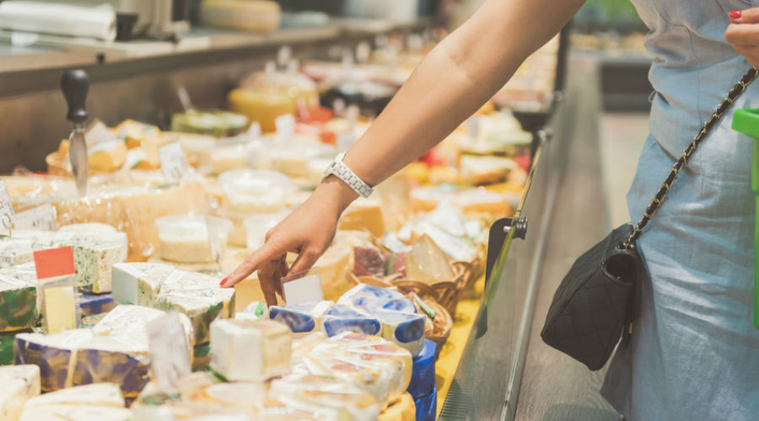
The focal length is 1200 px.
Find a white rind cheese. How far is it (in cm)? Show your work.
Position in the image: (250, 349)
Endpoints: (211, 347), (290, 352)
Span in the image = √((290 - 211)² + (352 - 347)²) = 79 px
Physical span ≈ 7.2 cm
Distance = focal length × physical span / span in the image = 1200 × 7.2 / 79 = 109.4 cm
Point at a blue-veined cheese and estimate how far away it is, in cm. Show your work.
Position in the image: (94, 352)
Endpoints: (17, 362), (189, 335)
Span in the image = √((189 - 17)² + (362 - 335)²) = 174 px
Physical span ≈ 17.3 cm
Distance = focal length × physical span / span in the image = 1200 × 17.3 / 174 = 119.3 cm
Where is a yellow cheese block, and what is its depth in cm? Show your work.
Position in the image: (363, 217)
Endpoints: (341, 216), (384, 218)
Span in the image = √((384 - 341)² + (218 - 216)²) = 43 px
Physical span ≈ 6.9 cm
Distance = focal length × physical span / span in the image = 1200 × 6.9 / 43 = 192.6 cm
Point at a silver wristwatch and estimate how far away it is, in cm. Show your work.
Position in the image: (348, 176)
Endpoints: (331, 162), (369, 194)
Span in the image = √((369 - 331)² + (194 - 162)²) = 50 px
Physical span ≈ 5.7 cm
Distance = focal length × physical span / span in the image = 1200 × 5.7 / 50 = 136.8 cm
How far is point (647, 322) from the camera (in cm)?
132.8
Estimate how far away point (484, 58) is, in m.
1.37
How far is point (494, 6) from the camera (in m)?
1.35
